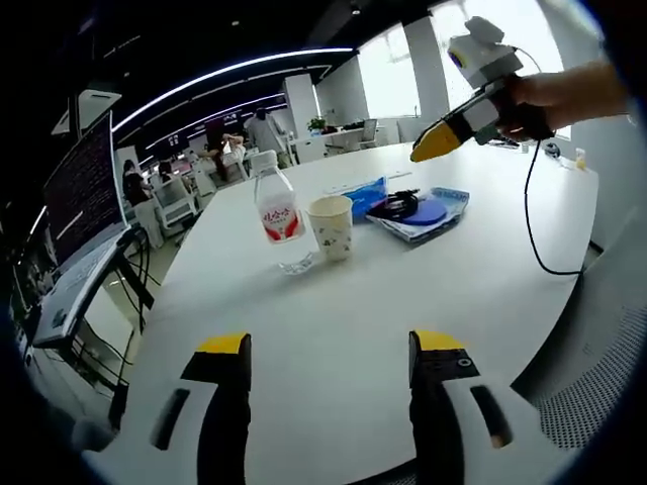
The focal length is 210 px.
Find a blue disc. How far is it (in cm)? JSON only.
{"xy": [432, 211], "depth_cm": 37.1}
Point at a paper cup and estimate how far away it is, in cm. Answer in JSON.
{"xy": [334, 217], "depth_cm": 27.4}
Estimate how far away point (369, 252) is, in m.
0.325
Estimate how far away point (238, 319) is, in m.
0.252
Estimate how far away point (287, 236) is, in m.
0.275
